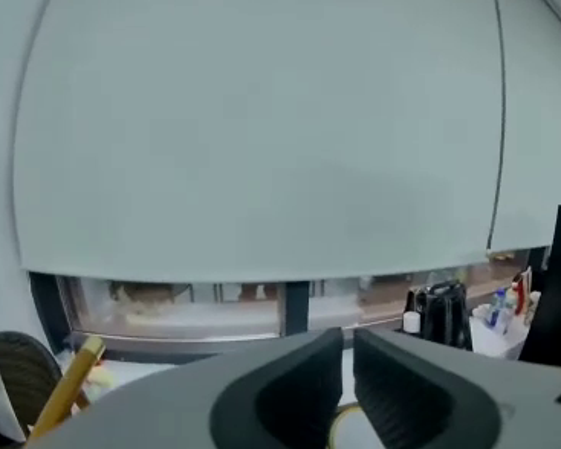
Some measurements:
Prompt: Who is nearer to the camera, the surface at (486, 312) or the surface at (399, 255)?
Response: the surface at (399, 255)

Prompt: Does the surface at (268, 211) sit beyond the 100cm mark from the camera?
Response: no

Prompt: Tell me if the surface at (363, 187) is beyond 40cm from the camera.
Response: yes

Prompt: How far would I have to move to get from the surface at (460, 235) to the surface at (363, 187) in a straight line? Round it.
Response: 48cm

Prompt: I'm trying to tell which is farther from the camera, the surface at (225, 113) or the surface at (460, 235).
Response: the surface at (460, 235)

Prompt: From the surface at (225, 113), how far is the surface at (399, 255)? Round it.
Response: 67cm

